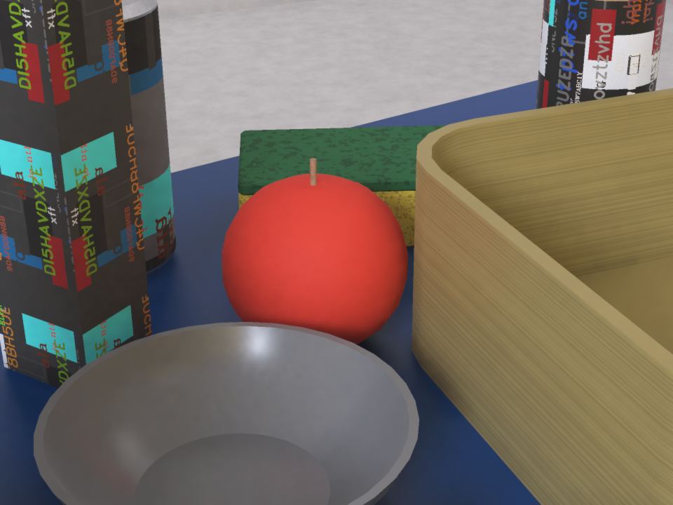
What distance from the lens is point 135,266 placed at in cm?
43.9

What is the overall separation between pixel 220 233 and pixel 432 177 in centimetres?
17.5

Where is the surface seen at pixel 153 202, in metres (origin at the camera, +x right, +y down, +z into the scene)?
(-0.079, -0.022, 0.508)

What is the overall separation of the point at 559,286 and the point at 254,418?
0.413ft

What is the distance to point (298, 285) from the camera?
426 mm

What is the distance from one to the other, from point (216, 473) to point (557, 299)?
128 mm

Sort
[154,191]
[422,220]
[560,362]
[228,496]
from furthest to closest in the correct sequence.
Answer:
[154,191] > [422,220] > [228,496] > [560,362]

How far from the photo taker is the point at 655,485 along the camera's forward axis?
31.6 centimetres

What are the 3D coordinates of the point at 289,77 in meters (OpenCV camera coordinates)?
(-0.136, -0.503, 3.377)

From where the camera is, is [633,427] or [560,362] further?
[560,362]

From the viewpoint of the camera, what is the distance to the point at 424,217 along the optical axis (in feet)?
1.404

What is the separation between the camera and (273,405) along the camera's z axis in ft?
1.358

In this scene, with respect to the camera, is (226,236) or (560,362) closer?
(560,362)

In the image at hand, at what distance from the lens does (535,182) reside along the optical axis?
1.588 feet

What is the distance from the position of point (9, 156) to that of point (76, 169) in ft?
0.085

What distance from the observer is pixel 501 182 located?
478 millimetres

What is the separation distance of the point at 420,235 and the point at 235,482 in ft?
0.380

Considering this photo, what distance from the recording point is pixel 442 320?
1.407 ft

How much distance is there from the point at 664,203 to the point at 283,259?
188 mm

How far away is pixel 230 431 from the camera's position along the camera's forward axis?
0.411 metres

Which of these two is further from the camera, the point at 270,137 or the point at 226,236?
the point at 270,137

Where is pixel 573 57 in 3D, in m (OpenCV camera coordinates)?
(0.104, -0.085, 0.512)

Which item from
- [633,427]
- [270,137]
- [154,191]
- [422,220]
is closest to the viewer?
[633,427]
